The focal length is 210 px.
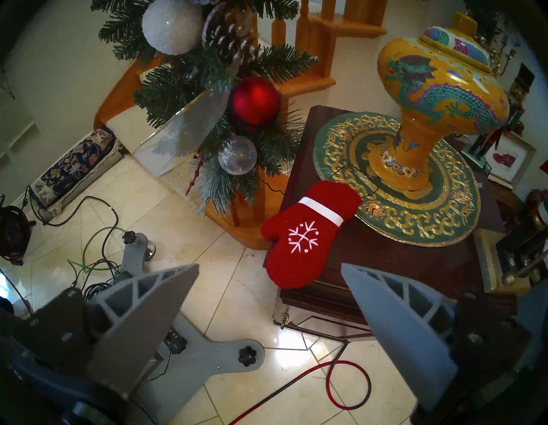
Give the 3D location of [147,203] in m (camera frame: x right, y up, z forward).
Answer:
(-0.676, 0.039, 1.096)

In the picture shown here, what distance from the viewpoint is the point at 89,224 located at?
1019 millimetres

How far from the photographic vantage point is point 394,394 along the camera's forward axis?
0.617m

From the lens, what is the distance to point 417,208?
24.2cm

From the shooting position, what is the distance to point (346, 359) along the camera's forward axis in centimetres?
70.3

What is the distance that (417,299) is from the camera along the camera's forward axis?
0.227 ft

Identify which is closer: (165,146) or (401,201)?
(401,201)

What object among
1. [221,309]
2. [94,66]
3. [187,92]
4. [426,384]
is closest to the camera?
[426,384]

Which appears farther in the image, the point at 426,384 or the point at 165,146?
the point at 165,146

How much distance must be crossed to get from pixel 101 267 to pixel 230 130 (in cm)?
97.0

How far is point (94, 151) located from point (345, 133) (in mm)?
1509

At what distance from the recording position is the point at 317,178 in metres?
0.273

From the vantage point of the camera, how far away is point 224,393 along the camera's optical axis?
0.642 meters

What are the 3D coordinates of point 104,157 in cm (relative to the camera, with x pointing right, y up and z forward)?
(-105.8, 33.7, 119.2)

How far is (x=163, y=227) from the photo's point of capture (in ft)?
3.325

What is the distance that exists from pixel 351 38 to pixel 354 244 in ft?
2.496

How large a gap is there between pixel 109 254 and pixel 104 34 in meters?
1.019
